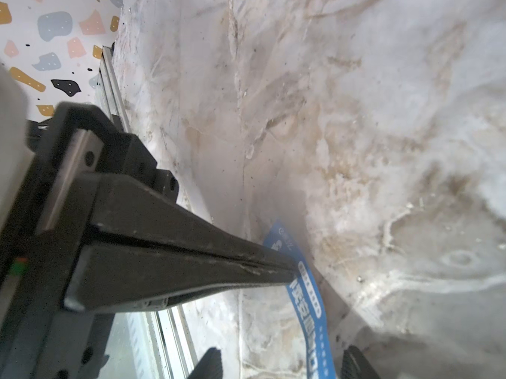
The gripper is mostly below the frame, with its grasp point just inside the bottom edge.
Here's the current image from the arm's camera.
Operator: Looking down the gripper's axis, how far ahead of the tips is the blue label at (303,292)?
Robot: The approach-axis offset between the TCP and the blue label is 0.025 m.
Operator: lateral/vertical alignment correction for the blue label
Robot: To aim the arm at the blue label, jog it 0.009 m right and 0.009 m up.
